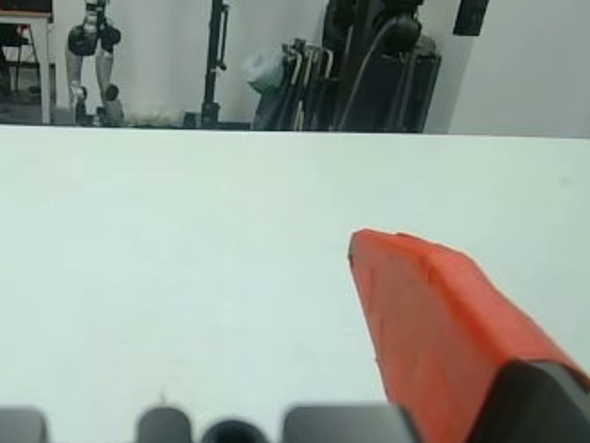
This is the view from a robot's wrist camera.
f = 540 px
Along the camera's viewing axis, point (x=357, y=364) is 28.0 centimetres out.
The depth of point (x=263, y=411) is 23.2 centimetres.
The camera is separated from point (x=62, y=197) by 42.1 centimetres.
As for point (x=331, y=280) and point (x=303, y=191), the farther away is point (x=303, y=191).
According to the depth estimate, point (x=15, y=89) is 332.6 centimetres from the camera.
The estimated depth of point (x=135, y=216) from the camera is 40.8 centimetres.
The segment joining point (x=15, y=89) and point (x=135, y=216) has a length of 347.0 centimetres.
